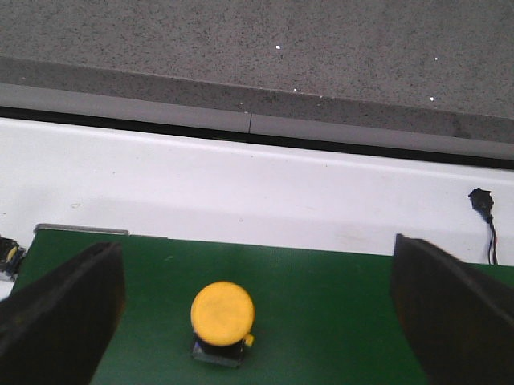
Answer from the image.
<question>Tell me how wide the yellow button at pixel [222, 308] is.
[1] 2.4cm [2] 4.0cm [3] 1.4cm</question>
<answer>[2]</answer>
